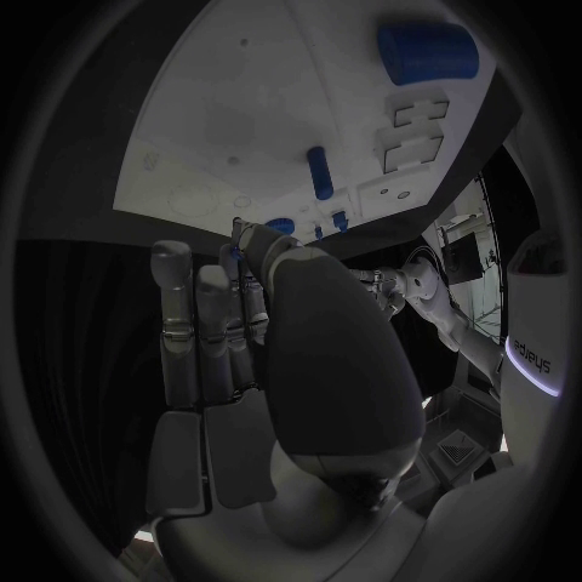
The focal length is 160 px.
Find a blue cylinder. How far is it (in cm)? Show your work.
Pixel: (315, 157)
Endpoints: (314, 147), (326, 199)
Size in the image = sqrt((326 - 314)^2 + (199 - 147)^2) = 53 px
Real size: about 4.1 cm
Distance = focal length * real size / size in the image = 160 * 4.1 / 53 = 12.4 cm
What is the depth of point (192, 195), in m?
0.154
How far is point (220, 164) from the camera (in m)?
0.117
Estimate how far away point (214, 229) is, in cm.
24.0
